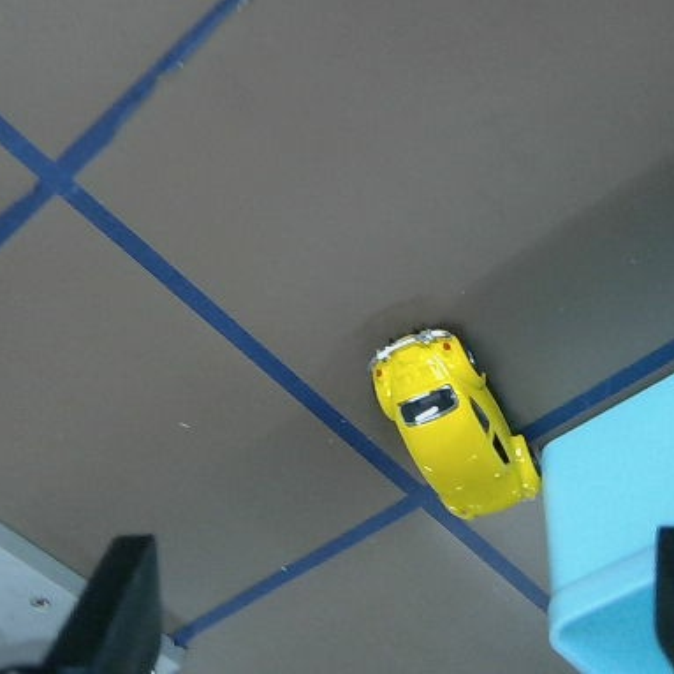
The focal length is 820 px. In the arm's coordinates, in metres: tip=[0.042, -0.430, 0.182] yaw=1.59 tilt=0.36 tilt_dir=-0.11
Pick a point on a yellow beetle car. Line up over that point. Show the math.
Yellow beetle car: pixel (430, 388)
Spot straight below the gripper: (391, 179)
Error right in the picture: about 0.017 m
Error up in the picture: about -0.086 m
Picture right, in the arm's axes = (cos(yaw), sin(yaw)) = (cos(1.59), sin(1.59)) = (-0.019, 1.000)
Picture up, in the arm's axes = (-sin(yaw), cos(yaw)) = (-1.000, -0.019)
Move = error right * picture right + error up * picture up = 0.017 * (-0.019, 1.000) + (-0.086) * (-1.000, -0.019) = (0.086, 0.019) m
Goal = tip + move = (0.042, -0.430) + (0.086, 0.019) = (0.128, -0.411) m
Distance to move = sqrt(0.086^2 + 0.019^2) = 0.088 m
Lined up before moving (within 0.02 m)? 0.088 >= 0.02, so no
